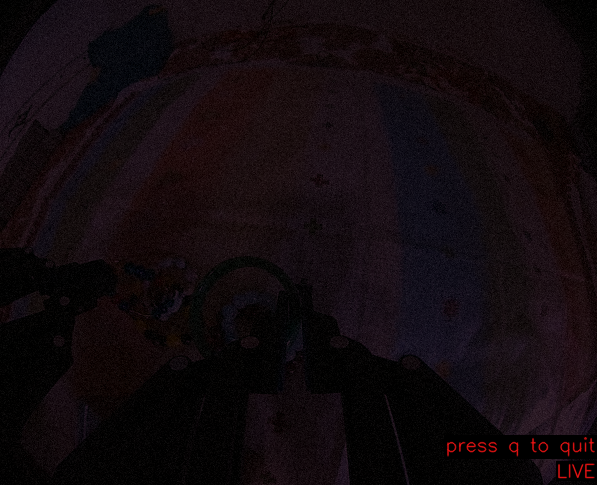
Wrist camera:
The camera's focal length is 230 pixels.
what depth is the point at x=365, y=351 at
Approximately 7.2 cm
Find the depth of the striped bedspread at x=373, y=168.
Approximately 24.7 cm
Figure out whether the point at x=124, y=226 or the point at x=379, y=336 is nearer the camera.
The point at x=379, y=336
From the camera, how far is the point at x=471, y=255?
Approximately 19.8 cm
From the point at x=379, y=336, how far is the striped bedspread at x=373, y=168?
Approximately 18.2 cm
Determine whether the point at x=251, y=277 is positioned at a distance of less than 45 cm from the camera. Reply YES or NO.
YES
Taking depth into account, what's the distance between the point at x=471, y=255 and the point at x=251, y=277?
Approximately 23.0 cm
